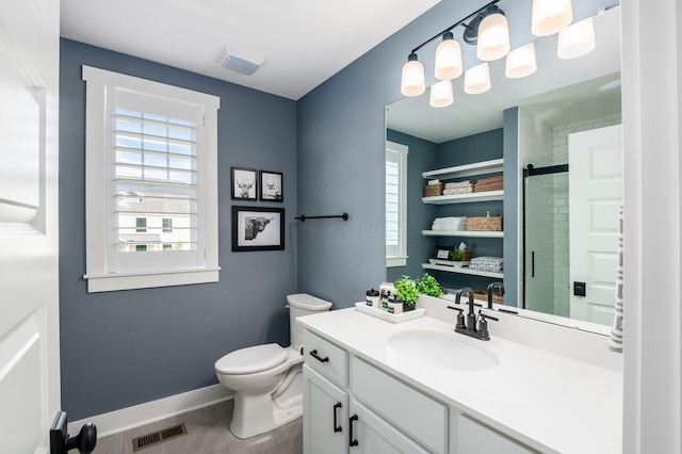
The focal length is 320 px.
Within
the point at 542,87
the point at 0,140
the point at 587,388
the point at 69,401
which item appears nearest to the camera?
the point at 0,140

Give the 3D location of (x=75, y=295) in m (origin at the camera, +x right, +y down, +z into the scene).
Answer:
(-1.71, 0.44, 2.08)

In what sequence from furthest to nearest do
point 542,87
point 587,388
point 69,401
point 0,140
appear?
point 69,401
point 542,87
point 587,388
point 0,140

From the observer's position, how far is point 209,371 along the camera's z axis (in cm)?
253

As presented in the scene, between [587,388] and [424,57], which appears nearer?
[587,388]

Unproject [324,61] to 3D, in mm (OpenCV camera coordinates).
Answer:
(-119, -1192, 2330)

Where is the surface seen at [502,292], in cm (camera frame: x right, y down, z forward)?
(73, 30, 147)

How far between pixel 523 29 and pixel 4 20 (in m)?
1.68

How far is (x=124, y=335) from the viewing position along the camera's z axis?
2.24m

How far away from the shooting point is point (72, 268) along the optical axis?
2.07 metres

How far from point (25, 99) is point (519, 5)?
68.4 inches

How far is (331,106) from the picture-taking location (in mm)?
2545

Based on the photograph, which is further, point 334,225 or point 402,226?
point 334,225

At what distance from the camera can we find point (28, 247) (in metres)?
0.44

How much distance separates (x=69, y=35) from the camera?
201 centimetres

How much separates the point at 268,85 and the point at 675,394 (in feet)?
9.50

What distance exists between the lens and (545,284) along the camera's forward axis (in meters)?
1.33

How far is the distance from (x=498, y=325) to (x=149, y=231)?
89.0 inches

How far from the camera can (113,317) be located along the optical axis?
7.23 ft

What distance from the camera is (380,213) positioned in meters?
2.10

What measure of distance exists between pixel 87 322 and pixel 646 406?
2699 mm

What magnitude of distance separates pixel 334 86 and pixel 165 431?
2734mm

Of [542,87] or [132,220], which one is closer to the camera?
[542,87]
